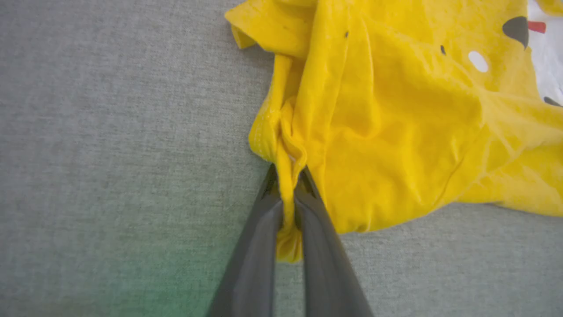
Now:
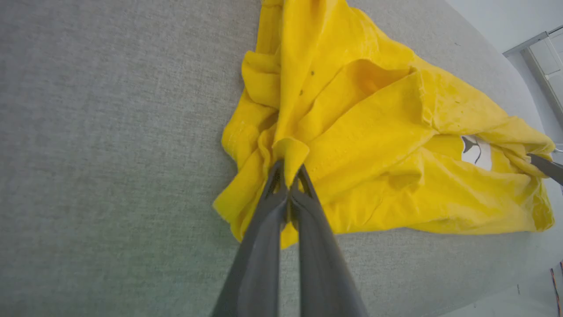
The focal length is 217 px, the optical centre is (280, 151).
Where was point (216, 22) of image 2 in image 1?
[184, 168]
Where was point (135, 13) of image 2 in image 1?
[79, 187]
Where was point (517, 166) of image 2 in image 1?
out of view
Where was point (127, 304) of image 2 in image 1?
out of view
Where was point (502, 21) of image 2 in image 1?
out of view
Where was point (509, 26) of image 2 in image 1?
out of view
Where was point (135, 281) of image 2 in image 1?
out of view
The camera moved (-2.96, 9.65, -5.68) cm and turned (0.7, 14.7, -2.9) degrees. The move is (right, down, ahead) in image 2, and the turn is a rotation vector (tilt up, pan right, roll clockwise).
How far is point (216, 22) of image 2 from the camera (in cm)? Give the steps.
Same point in image 1: (184, 168)
Lens distortion: small
Corrected for the turn = (184, 168) rotated by (-0.7, -14.7, 2.9) degrees = (106, 167)
Shift in y = 167 - 22 = 145 px
Pixels from centre = 167 - 151 = 16 px
Depth = (focal length * move down - pixels from centre * move ahead) / shift = (217 * 9.65 - 16 * (-5.68)) / 145 = (2094.05 - (-90.88)) / 145 = 2184.93 / 145 = 15.1 cm
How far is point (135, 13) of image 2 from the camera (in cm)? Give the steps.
Same point in image 1: (79, 187)
Lens distortion: too large to triangulate
Depth by eye: about 12.8 cm
